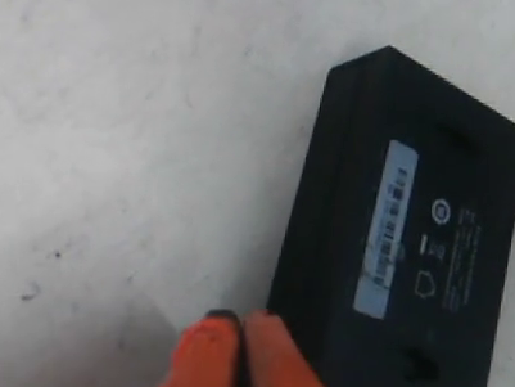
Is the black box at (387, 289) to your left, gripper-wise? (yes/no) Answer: No.
